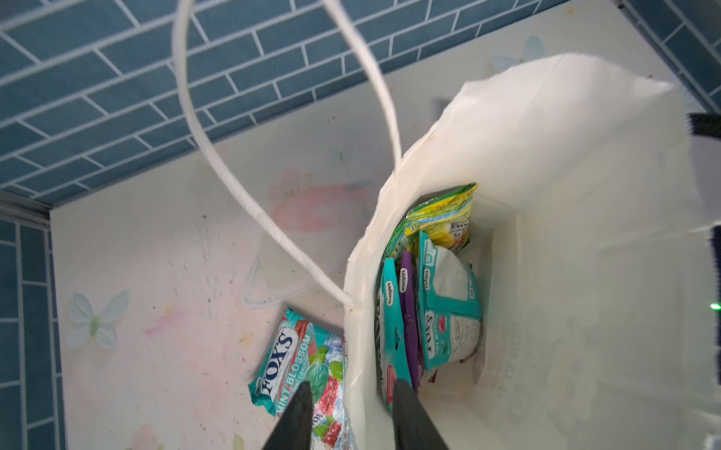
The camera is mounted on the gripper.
Input: How far is point (417, 225) away from point (59, 276) (centimetres)? Answer in JSON.
Output: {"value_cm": 60.2}
Input: How far is point (103, 200) from where the picture was taken (centimetres)? Answer in JSON.
Output: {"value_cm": 46.3}
Input: Need to know the nearer one: point (318, 69) or point (113, 70). Answer in JSON.
Output: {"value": "point (113, 70)"}
Input: From this vantage point, how far off is point (145, 434) (centimetres)? Answer in JSON.
Output: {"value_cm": 36.7}
Input: Okay, point (56, 272) versus point (417, 225): which one's closer to the camera? Answer in JSON.
Output: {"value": "point (417, 225)"}
Input: Depth estimate for point (59, 276), please. Measure in centimetres. Answer in JSON.
Output: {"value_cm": 43.6}
